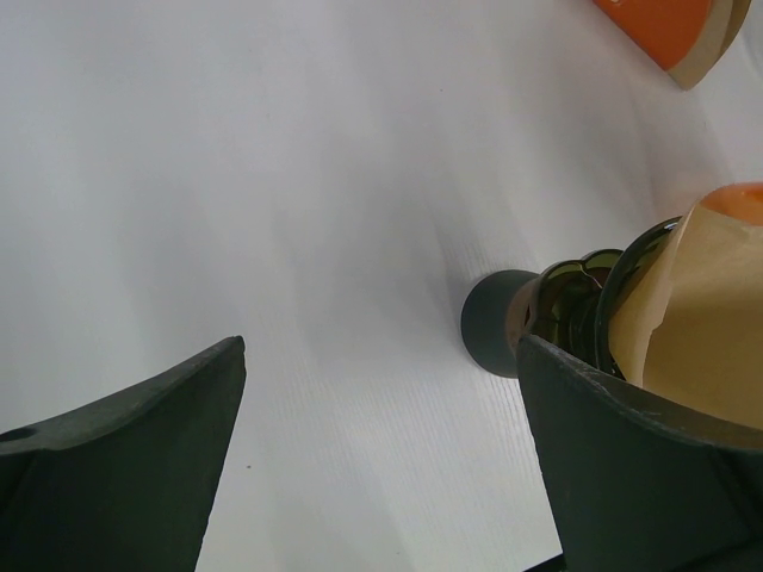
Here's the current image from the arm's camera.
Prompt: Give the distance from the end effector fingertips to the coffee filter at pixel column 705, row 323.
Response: The gap is 6.2 in.

